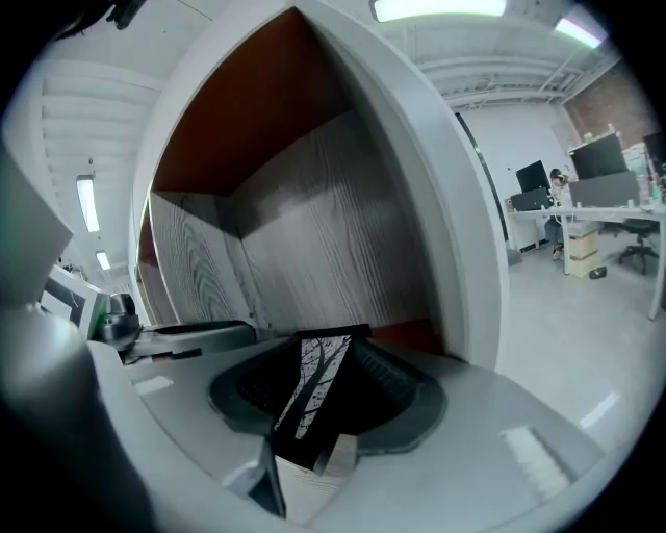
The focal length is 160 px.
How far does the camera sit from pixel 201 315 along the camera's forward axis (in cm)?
15.6

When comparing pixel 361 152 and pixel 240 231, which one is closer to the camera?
pixel 361 152

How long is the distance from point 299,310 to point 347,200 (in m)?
0.166

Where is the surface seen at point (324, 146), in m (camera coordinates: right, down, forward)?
(-0.009, -0.139, 0.163)

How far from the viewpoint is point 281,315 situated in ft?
0.792

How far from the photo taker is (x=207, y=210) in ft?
0.649

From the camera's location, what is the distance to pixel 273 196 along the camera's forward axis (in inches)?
7.96

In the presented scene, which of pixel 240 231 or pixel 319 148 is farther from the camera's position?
pixel 240 231

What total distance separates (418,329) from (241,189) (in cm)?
31.5

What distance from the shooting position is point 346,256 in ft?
0.601

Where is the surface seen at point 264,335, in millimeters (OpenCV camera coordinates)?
(-110, 120, 233)

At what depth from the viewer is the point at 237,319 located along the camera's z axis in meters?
0.201

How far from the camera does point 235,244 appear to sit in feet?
0.767

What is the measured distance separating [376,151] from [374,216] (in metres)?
0.071

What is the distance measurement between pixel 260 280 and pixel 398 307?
0.680ft

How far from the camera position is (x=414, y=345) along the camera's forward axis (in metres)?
0.135

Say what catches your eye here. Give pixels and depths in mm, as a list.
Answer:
- grey wood back wall [312, 239]: 194 mm

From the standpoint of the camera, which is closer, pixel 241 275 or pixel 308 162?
pixel 308 162
